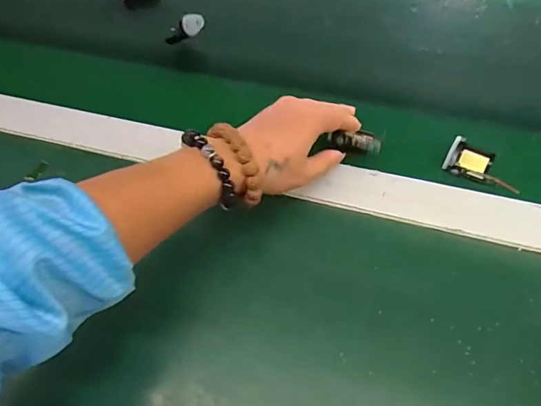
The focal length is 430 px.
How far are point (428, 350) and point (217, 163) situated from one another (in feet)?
0.72

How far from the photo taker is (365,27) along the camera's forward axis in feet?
1.82

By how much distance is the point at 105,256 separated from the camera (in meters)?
0.27

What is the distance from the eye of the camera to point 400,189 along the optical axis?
1.348 ft

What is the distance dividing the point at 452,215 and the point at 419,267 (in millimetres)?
63

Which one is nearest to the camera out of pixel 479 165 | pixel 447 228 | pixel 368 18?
pixel 447 228

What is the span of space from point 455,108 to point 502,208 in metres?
0.16

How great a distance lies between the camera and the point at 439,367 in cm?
32.9

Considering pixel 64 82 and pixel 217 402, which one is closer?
pixel 217 402

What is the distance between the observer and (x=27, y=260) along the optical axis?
23.2 cm

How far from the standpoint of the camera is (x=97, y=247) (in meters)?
0.27

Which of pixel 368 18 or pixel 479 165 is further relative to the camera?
pixel 368 18

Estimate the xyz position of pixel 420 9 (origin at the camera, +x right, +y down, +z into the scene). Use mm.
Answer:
(194, -249, 562)

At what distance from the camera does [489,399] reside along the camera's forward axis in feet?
1.04

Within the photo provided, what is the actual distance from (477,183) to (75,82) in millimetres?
560

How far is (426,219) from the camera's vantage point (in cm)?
39.7

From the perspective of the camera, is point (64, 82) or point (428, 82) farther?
point (64, 82)

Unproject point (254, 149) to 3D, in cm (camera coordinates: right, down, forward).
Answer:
(-1.3, -4.3, 35.2)

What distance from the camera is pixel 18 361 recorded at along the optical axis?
25.6cm

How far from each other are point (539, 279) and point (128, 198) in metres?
0.34

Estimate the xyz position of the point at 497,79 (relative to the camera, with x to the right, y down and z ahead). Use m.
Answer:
(0.263, -0.143, 0.503)

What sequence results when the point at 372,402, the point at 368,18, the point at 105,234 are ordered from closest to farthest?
the point at 105,234
the point at 372,402
the point at 368,18

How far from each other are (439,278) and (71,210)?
289 mm
